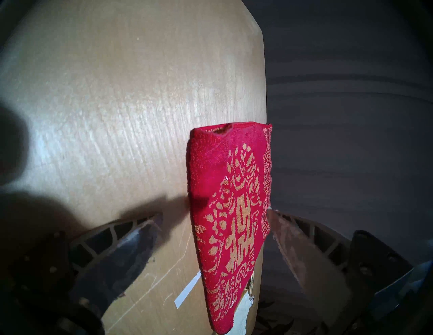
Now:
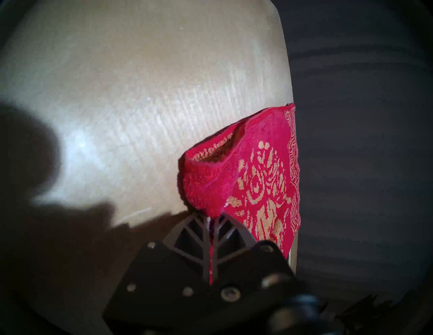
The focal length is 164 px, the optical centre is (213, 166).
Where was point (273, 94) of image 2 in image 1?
[243, 115]
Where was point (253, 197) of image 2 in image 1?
moved
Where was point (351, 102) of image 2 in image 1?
[325, 128]
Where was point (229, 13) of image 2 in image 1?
[203, 27]
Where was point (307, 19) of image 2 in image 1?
[293, 43]
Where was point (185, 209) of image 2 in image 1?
moved
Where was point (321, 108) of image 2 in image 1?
[294, 131]
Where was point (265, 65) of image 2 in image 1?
[238, 86]
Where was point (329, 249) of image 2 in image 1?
hidden
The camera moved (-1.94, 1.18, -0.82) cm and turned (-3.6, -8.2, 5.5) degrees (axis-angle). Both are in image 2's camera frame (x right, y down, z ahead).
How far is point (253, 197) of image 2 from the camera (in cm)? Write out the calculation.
In image 1: it moved, so can't triangulate
Depth ≈ 17.9 cm
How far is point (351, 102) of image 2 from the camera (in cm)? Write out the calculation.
In image 1: (325, 128)
Lens distortion: too large to triangulate
Depth ≈ 69.3 cm
